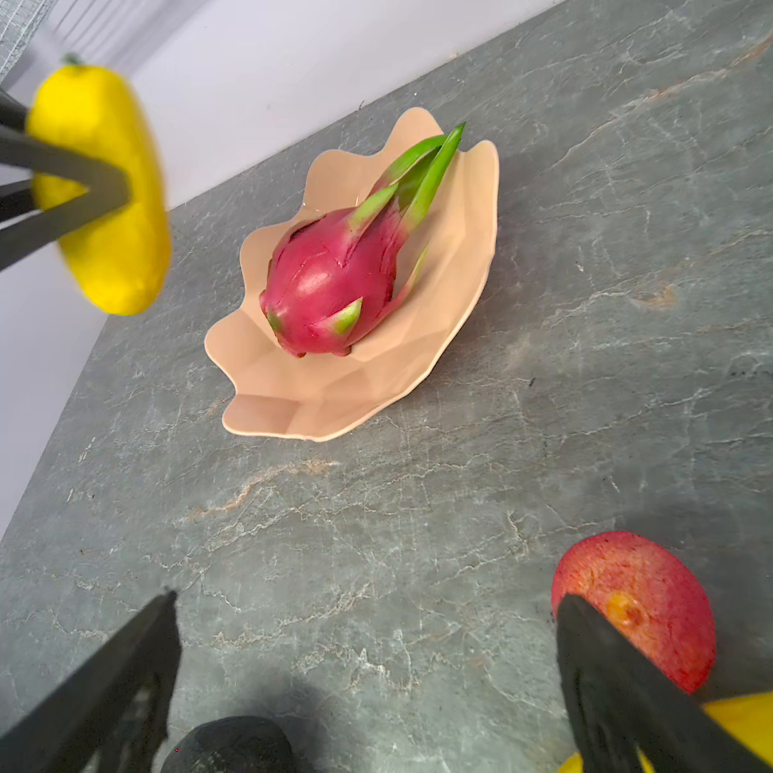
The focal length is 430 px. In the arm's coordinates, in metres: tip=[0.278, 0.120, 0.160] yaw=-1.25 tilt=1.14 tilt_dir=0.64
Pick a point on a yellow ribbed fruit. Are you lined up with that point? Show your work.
Yellow ribbed fruit: at (123, 259)
Where the gripper would land if lowered straight down: (549, 641)
Gap right in the picture ≈ -0.131 m
Gap up in the picture ≈ 0.158 m
Picture right, in the arm's axes = (cos(yaw), sin(yaw)) = (cos(-1.25), sin(-1.25)) = (0.315, -0.949)
Picture up, in the arm's axes = (-sin(yaw), cos(yaw)) = (0.949, 0.315)
Move = gap right * picture right + gap up * picture up = -0.131 * (0.315, -0.949) + 0.158 * (0.949, 0.315) = (0.109, 0.174) m
New position = tip + move = (0.278, 0.120) + (0.109, 0.174) = (0.387, 0.294) m
Length of the move = sqrt(0.109^2 + 0.174^2) = 0.205 m
Lined up (within 0.02 m)? 0.205 >= 0.02, so no
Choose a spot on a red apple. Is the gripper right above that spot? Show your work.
Red apple: at (638, 603)
Where the gripper would land if lowered straight down: (549, 641)
Gap right in the picture ≈ 0.045 m
Gap up in the picture ≈ 0.007 m
Picture right, in the arm's axes = (cos(yaw), sin(yaw)) = (cos(-1.25), sin(-1.25)) = (0.315, -0.949)
Picture up, in the arm's axes = (-sin(yaw), cos(yaw)) = (0.949, 0.315)
Move = gap right * picture right + gap up * picture up = 0.045 * (0.315, -0.949) + 0.007 * (0.949, 0.315) = (0.021, -0.040) m
New position = tip + move = (0.278, 0.120) + (0.021, -0.040) = (0.299, 0.080) m
Length of the move = sqrt(0.021^2 + (-0.040)^2) = 0.045 m
Lined up (within 0.02 m)? 0.045 >= 0.02, so no
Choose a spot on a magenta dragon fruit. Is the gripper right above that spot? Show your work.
Magenta dragon fruit: at (329, 281)
Where the gripper would land if lowered straight down: (549, 641)
Gap right in the picture ≈ -0.077 m
Gap up in the picture ≈ 0.194 m
Picture right, in the arm's axes = (cos(yaw), sin(yaw)) = (cos(-1.25), sin(-1.25)) = (0.315, -0.949)
Picture up, in the arm's axes = (-sin(yaw), cos(yaw)) = (0.949, 0.315)
Move = gap right * picture right + gap up * picture up = -0.077 * (0.315, -0.949) + 0.194 * (0.949, 0.315) = (0.160, 0.134) m
New position = tip + move = (0.278, 0.120) + (0.160, 0.134) = (0.438, 0.254) m
Length of the move = sqrt(0.160^2 + 0.134^2) = 0.209 m
Lined up (within 0.02 m)? 0.209 >= 0.02, so no
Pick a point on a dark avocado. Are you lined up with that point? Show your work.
Dark avocado: at (229, 743)
Where the gripper would land if lowered straight down: (549, 641)
Gap right in the picture ≈ -0.155 m
Gap up in the picture ≈ -0.038 m
Picture right, in the arm's axes = (cos(yaw), sin(yaw)) = (cos(-1.25), sin(-1.25)) = (0.315, -0.949)
Picture up, in the arm's axes = (-sin(yaw), cos(yaw)) = (0.949, 0.315)
Move = gap right * picture right + gap up * picture up = -0.155 * (0.315, -0.949) + (-0.038) * (0.949, 0.315) = (-0.085, 0.135) m
New position = tip + move = (0.278, 0.120) + (-0.085, 0.135) = (0.193, 0.255) m
Length of the move = sqrt((-0.085)^2 + 0.135^2) = 0.160 m
Lined up (within 0.02 m)? 0.160 >= 0.02, so no
